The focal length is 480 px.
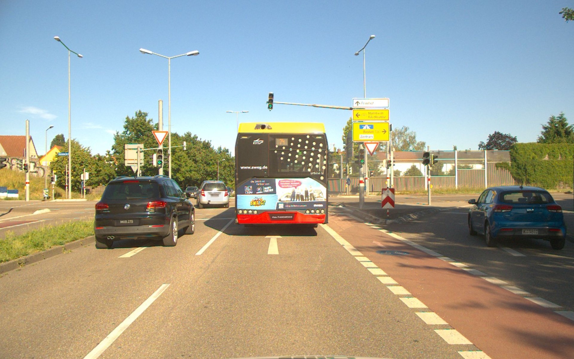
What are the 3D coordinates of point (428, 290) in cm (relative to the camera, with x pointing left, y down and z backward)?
(-197, 156, -693)

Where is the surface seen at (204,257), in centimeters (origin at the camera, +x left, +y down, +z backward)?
(178, 156, -980)

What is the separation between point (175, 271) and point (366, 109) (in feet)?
64.2

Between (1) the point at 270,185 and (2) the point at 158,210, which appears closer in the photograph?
(2) the point at 158,210

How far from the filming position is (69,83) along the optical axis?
39.7 m

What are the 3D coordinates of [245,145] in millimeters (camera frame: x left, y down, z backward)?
(1222, -773, -12729)

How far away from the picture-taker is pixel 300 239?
13.0 m

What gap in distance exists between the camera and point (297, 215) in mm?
12751

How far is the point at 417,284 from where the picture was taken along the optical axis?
7.36 m

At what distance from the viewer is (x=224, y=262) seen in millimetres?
9111

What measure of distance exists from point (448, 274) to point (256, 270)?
329 cm

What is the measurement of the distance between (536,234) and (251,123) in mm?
7362

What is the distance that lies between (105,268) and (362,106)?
19.6m

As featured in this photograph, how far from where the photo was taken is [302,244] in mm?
11825

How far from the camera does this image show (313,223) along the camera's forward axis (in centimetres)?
1337

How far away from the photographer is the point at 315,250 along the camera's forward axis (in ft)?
35.7

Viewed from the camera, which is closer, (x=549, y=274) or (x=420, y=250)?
(x=549, y=274)

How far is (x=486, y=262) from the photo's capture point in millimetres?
9558

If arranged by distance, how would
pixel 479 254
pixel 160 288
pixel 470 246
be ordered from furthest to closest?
1. pixel 470 246
2. pixel 479 254
3. pixel 160 288

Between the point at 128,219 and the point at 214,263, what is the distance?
280 centimetres

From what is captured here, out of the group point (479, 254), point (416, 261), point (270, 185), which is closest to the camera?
point (416, 261)

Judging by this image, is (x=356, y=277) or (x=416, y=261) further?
(x=416, y=261)

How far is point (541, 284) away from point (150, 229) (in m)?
7.74
